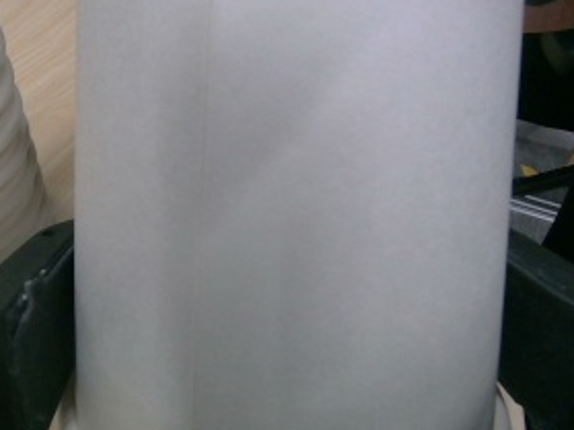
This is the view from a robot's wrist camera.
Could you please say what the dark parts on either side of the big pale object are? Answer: The gripper's jaws
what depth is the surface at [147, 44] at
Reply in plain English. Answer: Roughly 52 mm.
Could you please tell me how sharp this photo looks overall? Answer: Rather soft and slightly blurry
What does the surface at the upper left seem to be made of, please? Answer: It seems to be made of light wood or a wood-effect material.
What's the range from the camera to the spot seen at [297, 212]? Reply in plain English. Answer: Roughly 54 mm.
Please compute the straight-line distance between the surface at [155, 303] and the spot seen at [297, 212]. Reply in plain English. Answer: They're about 23 mm apart.
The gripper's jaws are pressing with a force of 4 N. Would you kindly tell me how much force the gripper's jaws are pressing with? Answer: 4 N
